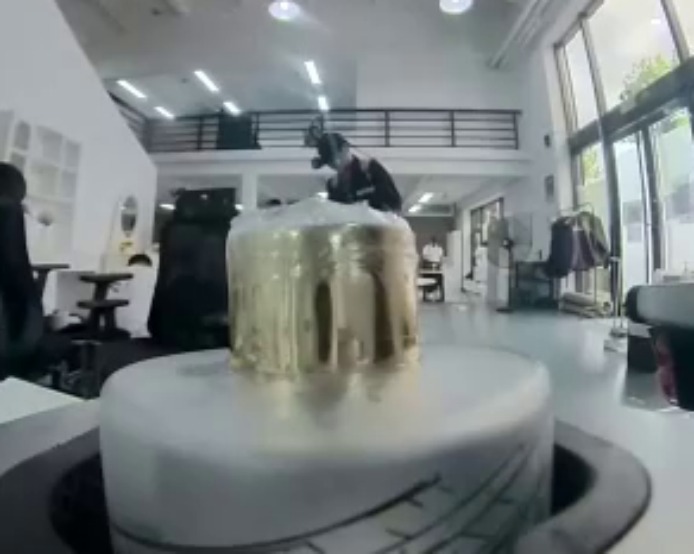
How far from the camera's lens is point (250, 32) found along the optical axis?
568.0 cm

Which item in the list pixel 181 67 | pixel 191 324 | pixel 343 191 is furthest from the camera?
pixel 181 67

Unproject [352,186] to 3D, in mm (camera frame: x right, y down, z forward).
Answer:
(41, -575, 2238)

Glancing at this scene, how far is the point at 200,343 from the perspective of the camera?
1480 millimetres

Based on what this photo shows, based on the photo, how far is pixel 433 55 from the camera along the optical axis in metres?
5.745

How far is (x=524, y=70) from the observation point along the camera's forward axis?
5.471m

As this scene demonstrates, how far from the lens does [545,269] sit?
5.222 metres

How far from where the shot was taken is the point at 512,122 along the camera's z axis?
19.359 ft

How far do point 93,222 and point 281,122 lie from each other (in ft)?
12.703

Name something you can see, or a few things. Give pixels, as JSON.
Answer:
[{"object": "bottle", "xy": [322, 448]}]

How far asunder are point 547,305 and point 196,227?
5.468 m

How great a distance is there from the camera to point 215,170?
5.943 m

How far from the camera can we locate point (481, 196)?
22.597 ft

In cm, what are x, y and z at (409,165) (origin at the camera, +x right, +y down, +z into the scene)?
(112.0, -192.3, 598.8)

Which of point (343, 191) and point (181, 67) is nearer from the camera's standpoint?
point (343, 191)

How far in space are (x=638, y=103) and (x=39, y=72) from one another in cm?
643.0

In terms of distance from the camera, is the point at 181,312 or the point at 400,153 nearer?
the point at 181,312

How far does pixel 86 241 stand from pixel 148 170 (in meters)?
1.771
